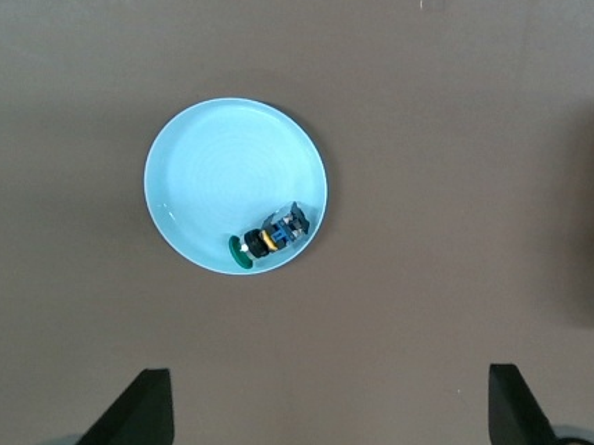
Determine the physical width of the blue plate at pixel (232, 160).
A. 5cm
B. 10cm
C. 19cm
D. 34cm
C
